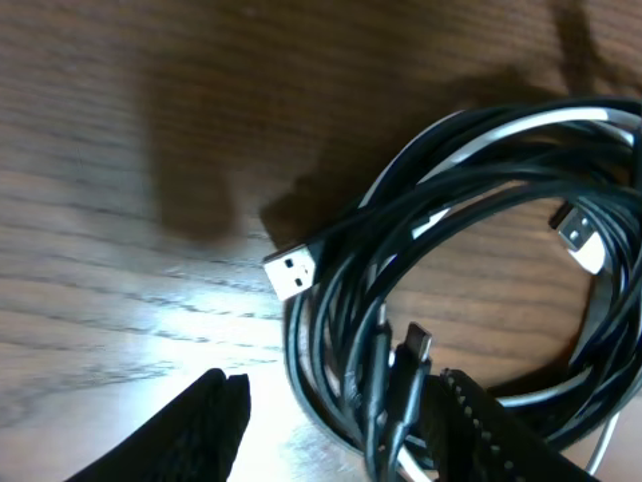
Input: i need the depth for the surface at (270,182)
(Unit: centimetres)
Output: 12.3 cm.
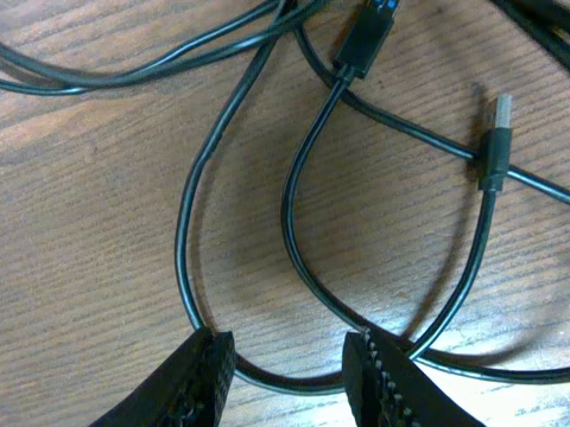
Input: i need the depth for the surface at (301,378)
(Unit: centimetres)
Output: 16.1 cm.
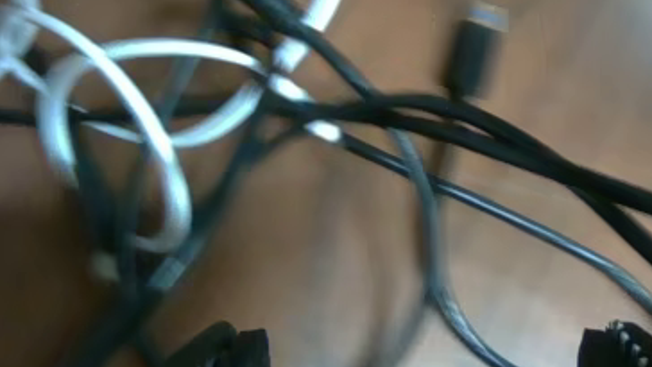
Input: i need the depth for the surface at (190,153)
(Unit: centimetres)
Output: 19.2 cm.
